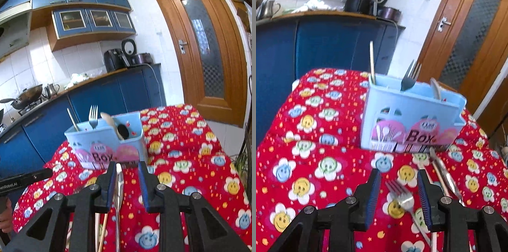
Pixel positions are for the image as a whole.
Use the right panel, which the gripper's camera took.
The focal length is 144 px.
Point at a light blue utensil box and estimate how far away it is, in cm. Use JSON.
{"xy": [412, 118], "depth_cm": 21.1}
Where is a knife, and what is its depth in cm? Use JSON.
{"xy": [446, 176], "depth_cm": 23.4}
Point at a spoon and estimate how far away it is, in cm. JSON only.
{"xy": [436, 88], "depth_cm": 23.3}
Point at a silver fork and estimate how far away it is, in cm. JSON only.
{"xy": [401, 196], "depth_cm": 18.0}
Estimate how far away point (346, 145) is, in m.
0.25
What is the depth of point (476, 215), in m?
0.07
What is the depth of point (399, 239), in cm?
14.7
